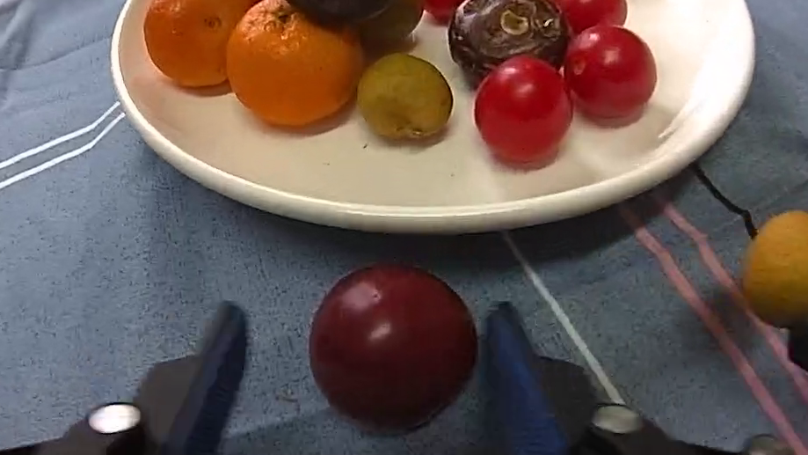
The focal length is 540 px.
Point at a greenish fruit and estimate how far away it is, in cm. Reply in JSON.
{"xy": [404, 96], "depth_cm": 15.9}
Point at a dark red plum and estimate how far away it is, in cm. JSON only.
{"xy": [392, 348], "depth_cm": 10.6}
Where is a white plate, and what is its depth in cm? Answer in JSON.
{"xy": [705, 121], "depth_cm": 13.1}
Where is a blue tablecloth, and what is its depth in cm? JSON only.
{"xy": [22, 269], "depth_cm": 16.7}
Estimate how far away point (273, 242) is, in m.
0.164
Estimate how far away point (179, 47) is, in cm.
18.0
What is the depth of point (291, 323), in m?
0.146
